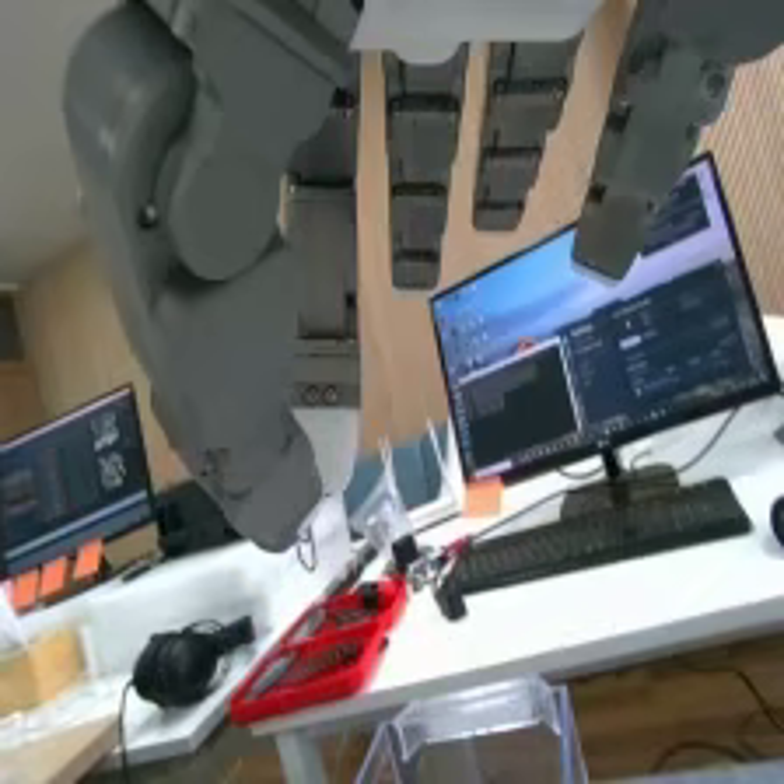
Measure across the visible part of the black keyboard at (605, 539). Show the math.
Actual span: about 42.2 cm
Opposite edges: (439, 588), (738, 501)
Span in the image = sqrt((738 - 439)^2 + (588 - 501)^2) = 311 px
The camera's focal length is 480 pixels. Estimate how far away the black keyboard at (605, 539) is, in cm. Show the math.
Depth = focal length * actual span / span in the image = 480 * 42.2 / 311 = 65.1 cm
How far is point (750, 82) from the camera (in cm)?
205.3
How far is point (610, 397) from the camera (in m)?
0.86
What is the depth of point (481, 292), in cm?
98.0
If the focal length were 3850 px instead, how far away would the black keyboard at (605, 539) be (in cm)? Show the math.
Depth = focal length * actual span / span in the image = 3850 * 42.2 / 311 = 522.4 cm
